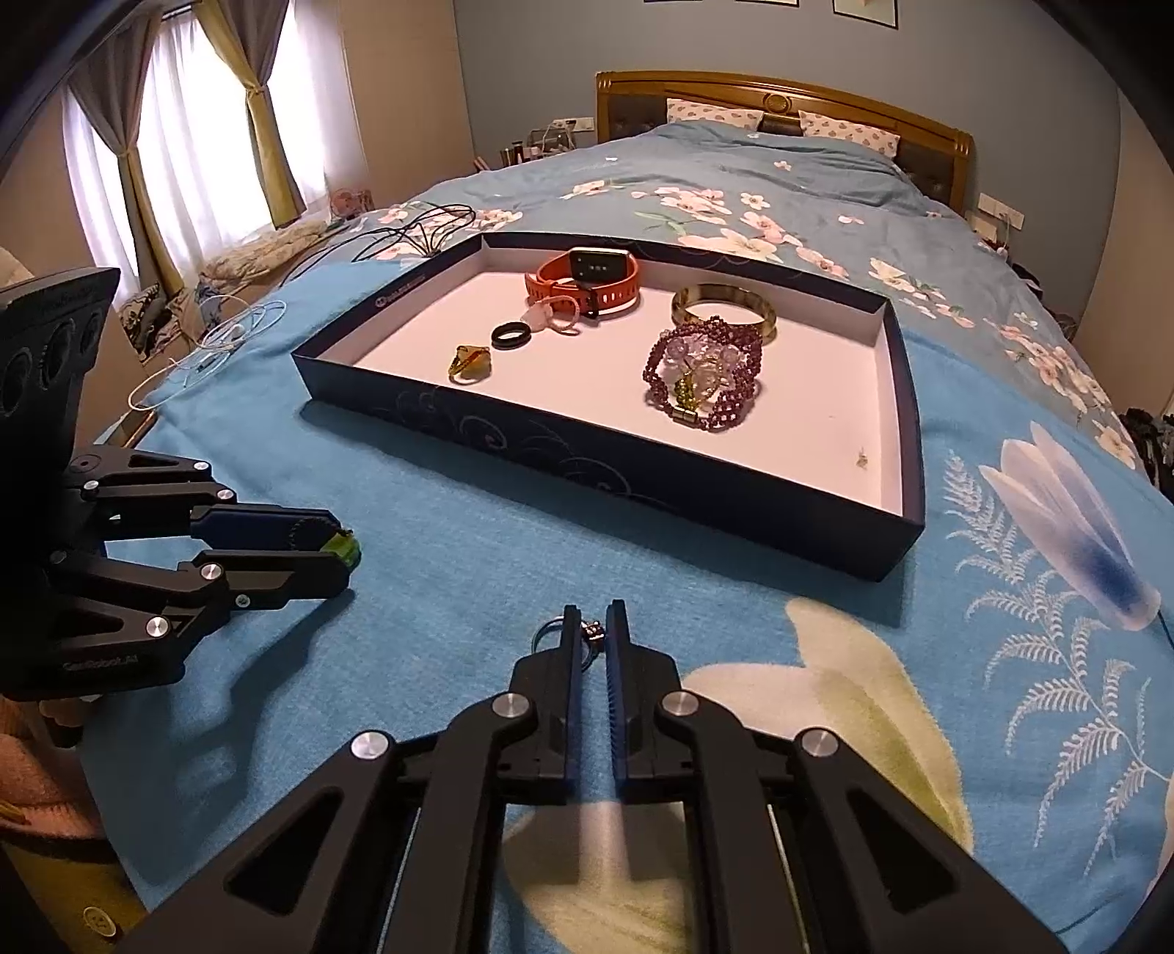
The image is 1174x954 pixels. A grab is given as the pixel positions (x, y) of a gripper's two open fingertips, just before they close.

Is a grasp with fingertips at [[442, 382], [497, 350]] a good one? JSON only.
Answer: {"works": false, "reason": "slips"}

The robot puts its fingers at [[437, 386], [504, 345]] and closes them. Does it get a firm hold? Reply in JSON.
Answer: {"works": false, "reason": "slips"}

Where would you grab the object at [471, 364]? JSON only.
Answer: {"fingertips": [[448, 356], [495, 374]]}

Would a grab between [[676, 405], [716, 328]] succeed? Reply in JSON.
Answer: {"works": false, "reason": "slips"}

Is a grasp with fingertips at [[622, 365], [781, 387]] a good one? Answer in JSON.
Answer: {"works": true}

